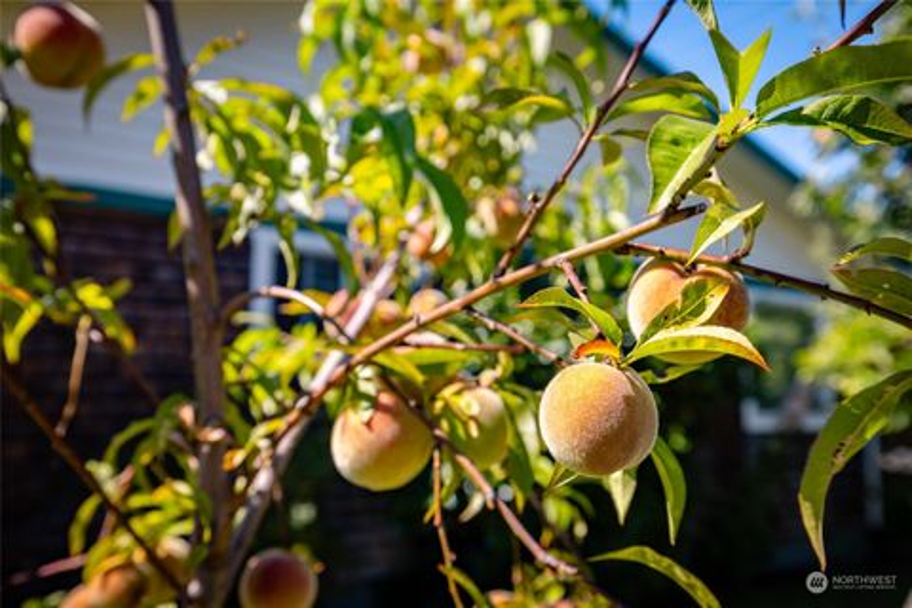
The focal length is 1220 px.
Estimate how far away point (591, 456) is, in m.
0.606
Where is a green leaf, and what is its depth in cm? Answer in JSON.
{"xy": [700, 344], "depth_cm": 57.1}
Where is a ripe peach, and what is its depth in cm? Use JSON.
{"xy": [669, 289], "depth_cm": 63.7}
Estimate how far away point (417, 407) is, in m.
0.790
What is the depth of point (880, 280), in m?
0.590
